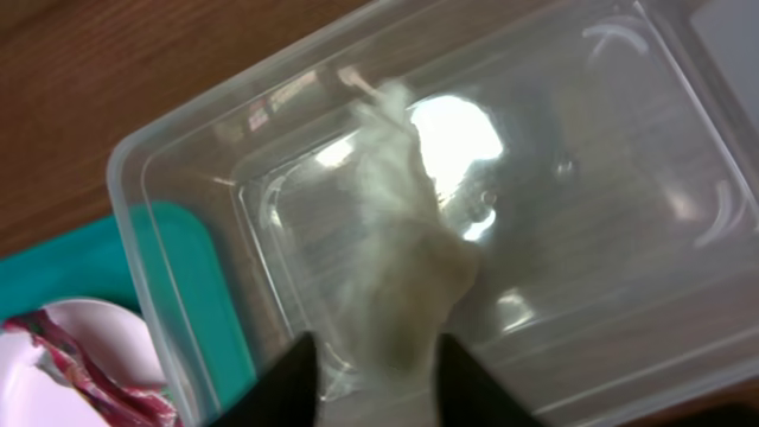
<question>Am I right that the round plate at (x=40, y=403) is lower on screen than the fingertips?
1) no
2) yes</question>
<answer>2</answer>
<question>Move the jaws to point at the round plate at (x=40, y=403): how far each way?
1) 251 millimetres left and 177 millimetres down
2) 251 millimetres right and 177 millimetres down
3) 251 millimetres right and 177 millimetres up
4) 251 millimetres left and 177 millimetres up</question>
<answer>1</answer>
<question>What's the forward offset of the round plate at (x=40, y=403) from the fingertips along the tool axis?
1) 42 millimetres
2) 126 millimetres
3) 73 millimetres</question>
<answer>2</answer>
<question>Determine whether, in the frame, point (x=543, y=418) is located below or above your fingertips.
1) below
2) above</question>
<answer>1</answer>
